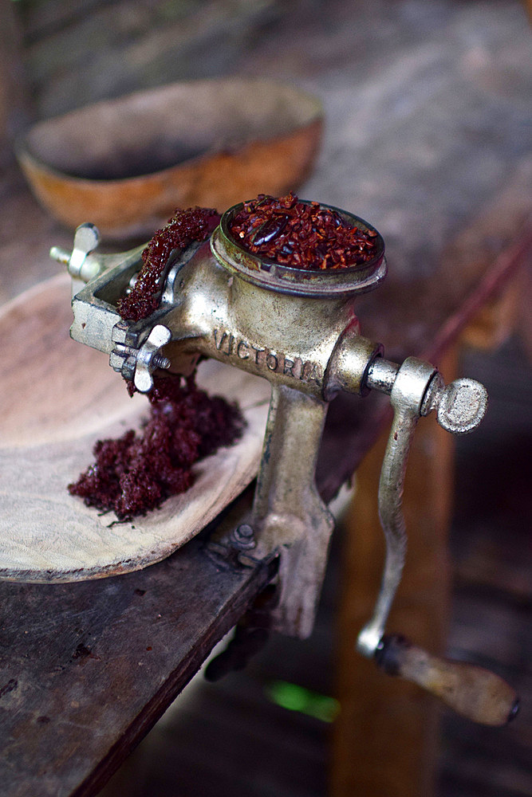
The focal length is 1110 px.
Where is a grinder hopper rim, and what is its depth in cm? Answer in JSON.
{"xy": [298, 276], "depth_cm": 55.3}
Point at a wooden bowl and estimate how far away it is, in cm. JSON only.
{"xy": [170, 153], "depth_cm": 100.7}
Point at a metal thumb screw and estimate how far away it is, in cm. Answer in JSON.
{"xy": [80, 253], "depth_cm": 63.6}
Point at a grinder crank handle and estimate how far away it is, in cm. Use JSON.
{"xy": [372, 637], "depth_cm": 67.4}
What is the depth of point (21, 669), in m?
0.552
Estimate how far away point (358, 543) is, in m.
1.114
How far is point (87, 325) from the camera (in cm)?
59.1
